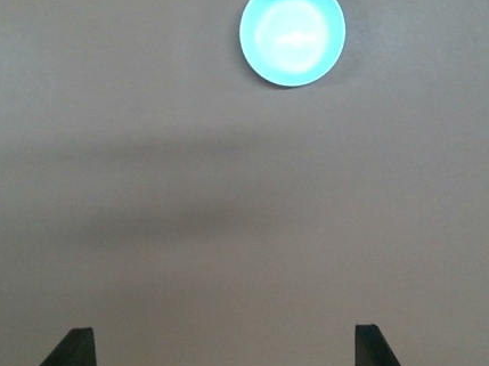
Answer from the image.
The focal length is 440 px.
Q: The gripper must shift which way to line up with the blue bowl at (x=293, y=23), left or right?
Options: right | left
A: right
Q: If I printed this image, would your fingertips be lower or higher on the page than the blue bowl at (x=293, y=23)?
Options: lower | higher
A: lower
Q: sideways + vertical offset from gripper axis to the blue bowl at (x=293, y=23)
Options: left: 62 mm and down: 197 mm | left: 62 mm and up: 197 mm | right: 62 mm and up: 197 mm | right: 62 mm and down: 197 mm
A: right: 62 mm and up: 197 mm
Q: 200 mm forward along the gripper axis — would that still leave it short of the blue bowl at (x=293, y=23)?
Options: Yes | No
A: Yes
